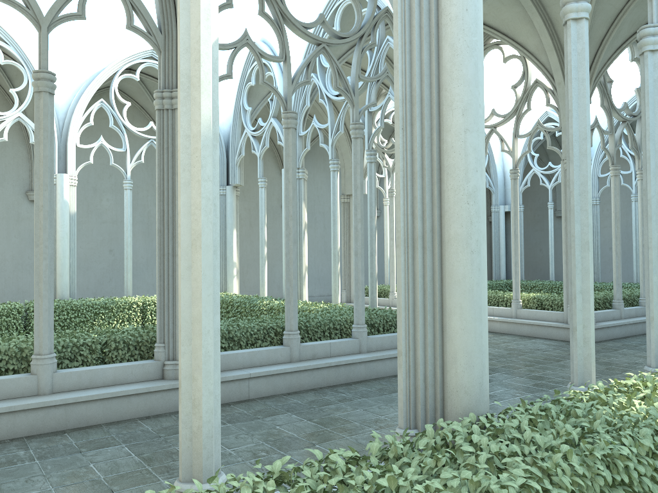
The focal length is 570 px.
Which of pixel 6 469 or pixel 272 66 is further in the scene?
pixel 272 66

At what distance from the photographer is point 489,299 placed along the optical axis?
50.1 ft

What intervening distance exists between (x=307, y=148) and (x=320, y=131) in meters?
0.59

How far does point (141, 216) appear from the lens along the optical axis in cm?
1978

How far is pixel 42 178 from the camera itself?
256 inches

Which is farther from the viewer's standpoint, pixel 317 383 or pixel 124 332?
pixel 317 383

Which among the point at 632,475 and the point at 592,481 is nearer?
the point at 592,481

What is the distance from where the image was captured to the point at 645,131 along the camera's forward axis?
548cm

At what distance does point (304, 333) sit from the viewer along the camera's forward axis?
917 centimetres

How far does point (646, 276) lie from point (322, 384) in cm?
456

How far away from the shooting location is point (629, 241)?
24437mm

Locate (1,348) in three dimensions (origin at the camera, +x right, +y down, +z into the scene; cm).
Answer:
(-379, 119, 660)

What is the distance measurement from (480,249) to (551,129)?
36.7 ft

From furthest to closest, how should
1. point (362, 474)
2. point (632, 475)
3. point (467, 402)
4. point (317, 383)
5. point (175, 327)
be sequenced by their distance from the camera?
point (317, 383), point (175, 327), point (467, 402), point (632, 475), point (362, 474)

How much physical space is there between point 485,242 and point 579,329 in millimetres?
1706

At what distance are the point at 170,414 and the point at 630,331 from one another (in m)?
11.0

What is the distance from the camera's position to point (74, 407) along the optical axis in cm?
637

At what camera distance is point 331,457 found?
8.73ft

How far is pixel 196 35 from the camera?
2.75m

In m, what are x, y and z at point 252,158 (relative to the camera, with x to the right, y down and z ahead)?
(-2.98, -3.46, 22.32)

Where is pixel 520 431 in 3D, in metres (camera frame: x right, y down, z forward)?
(1.17, 1.13, 3.47)

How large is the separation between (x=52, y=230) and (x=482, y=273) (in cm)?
521

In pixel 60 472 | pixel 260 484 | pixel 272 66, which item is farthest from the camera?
pixel 272 66
